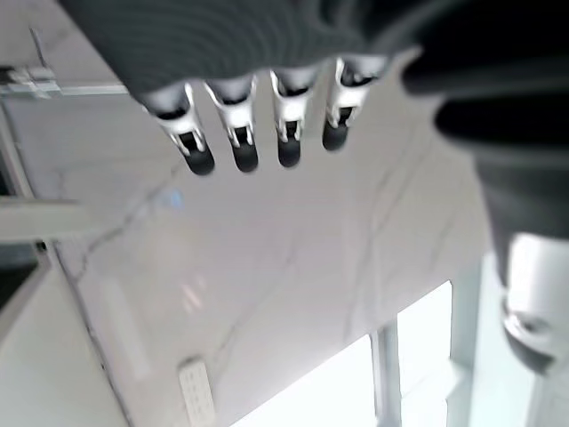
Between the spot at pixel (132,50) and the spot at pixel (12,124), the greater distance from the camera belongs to the spot at pixel (12,124).
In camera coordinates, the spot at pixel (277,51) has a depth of 6.0 centimetres.
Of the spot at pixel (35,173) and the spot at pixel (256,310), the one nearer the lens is the spot at pixel (35,173).
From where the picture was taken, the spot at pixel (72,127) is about 54.0 centimetres away.
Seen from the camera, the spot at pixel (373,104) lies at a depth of 86.2 centimetres.
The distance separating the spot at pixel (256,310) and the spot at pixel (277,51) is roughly 82.3 centimetres.
